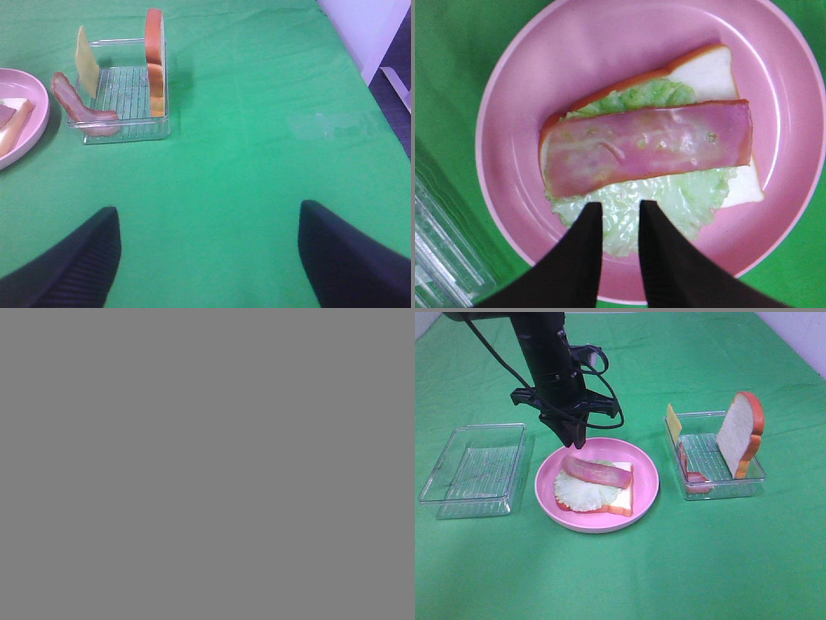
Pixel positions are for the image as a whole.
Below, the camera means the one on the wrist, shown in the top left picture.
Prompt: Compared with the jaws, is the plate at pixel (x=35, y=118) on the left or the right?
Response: Should be left.

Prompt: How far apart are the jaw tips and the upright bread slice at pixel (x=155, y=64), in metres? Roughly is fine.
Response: Roughly 0.33 m.

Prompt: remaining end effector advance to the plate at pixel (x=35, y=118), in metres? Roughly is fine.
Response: 0.36 m forward.

